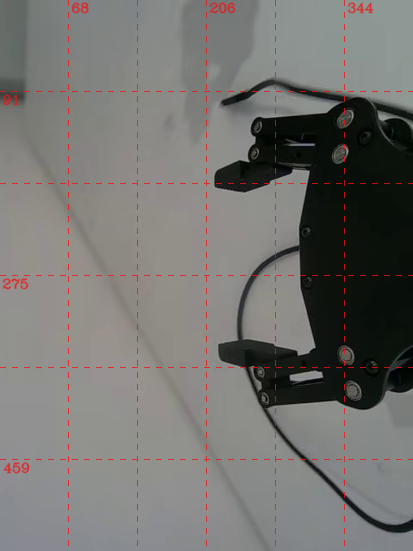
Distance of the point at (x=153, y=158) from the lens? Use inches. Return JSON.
{"answer_in": 18.8}
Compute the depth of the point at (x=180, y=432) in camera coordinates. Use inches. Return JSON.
{"answer_in": 18.2}
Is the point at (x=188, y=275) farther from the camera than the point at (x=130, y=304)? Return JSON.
{"answer": false}
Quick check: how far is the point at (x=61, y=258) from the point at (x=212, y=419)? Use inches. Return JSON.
{"answer_in": 15.6}
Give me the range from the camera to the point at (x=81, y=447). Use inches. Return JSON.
{"answer_in": 16.2}
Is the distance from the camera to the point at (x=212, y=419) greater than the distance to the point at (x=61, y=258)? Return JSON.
{"answer": false}
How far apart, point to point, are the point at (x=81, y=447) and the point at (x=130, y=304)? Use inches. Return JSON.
{"answer_in": 9.5}
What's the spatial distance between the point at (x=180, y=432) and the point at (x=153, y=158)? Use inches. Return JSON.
{"answer_in": 15.0}
